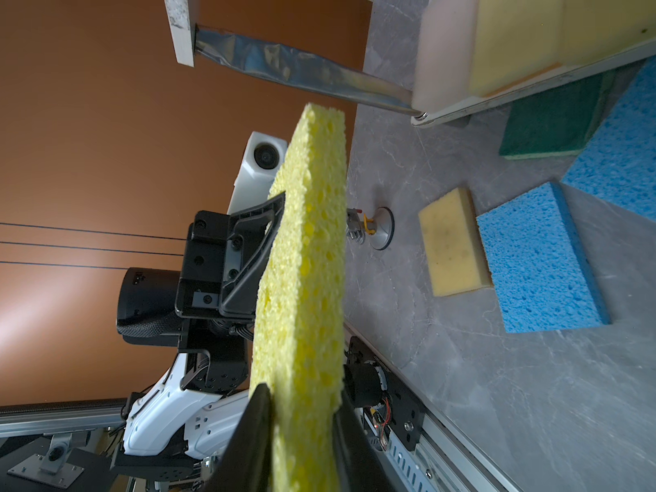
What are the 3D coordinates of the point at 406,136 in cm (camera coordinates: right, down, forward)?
(13.0, -17.5, 48.3)

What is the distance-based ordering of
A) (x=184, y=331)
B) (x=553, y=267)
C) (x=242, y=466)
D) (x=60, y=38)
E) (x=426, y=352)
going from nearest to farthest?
(x=242, y=466)
(x=184, y=331)
(x=553, y=267)
(x=426, y=352)
(x=60, y=38)

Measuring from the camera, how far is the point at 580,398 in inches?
10.20

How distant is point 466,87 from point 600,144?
0.368 feet

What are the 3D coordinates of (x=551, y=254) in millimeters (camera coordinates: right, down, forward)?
(196, 7, 271)

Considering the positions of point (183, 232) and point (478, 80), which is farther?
point (183, 232)

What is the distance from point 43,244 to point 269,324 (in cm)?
68.7

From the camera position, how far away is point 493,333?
32.7 cm

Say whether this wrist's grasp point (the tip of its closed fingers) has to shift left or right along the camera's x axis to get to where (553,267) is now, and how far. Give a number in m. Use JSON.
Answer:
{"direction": "right", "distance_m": 0.208}

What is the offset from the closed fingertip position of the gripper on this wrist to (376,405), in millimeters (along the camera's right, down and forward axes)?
(88, 197, 378)

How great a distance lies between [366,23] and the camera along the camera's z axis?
685mm

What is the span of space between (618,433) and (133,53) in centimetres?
83.0

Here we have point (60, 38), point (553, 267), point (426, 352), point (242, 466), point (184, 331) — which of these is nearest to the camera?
point (242, 466)

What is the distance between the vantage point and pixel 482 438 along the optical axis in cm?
33.1

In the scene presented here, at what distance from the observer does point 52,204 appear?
49.6 centimetres

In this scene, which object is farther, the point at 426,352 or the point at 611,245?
the point at 426,352

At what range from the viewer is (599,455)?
24.8 centimetres

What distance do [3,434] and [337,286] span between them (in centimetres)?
87.2

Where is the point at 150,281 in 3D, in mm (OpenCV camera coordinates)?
(-157, 29, 227)

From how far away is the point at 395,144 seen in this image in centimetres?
50.7

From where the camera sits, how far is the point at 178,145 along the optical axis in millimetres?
569

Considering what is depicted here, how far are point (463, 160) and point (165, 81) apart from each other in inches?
22.97

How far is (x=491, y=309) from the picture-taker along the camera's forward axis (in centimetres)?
33.2

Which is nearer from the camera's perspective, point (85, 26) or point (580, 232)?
point (580, 232)

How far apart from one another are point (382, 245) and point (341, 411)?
0.447 m

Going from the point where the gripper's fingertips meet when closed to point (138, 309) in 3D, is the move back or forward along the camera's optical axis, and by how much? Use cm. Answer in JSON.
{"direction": "forward", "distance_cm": 12.2}

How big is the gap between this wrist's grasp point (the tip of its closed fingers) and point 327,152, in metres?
0.081
